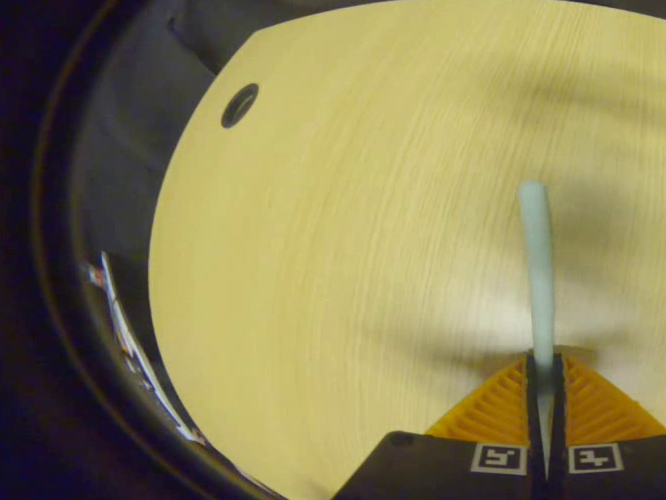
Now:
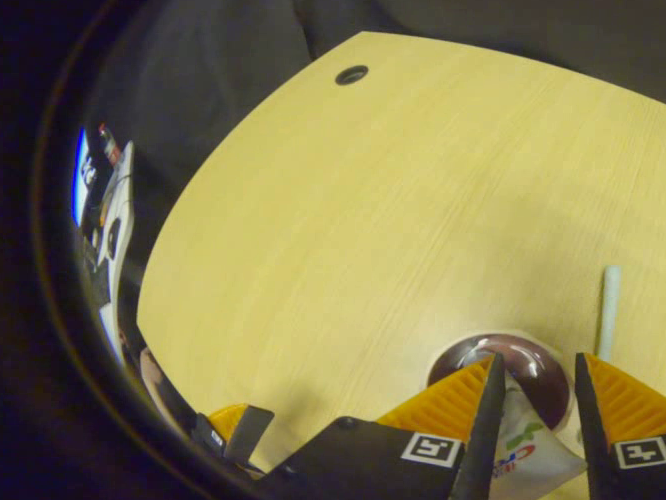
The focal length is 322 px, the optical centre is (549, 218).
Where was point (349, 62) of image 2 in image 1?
[237, 85]
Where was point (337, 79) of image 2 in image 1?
[226, 116]
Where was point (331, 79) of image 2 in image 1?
[220, 118]
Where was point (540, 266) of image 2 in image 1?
[639, 396]
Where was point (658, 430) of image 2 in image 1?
on the gripper
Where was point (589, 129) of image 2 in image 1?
[651, 110]
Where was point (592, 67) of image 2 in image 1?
out of view
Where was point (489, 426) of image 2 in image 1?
on the gripper
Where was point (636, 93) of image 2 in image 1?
out of view
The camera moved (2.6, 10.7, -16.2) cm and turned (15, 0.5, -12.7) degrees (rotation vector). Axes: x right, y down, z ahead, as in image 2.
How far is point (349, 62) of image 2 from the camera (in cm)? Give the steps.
Match in image 1: (237, 85)
Lens distortion: too large to triangulate
Estimated depth ≈ 39.5 cm
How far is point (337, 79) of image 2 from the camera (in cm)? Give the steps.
Match in image 1: (226, 116)
Lens distortion: too large to triangulate
Estimated depth ≈ 36.8 cm
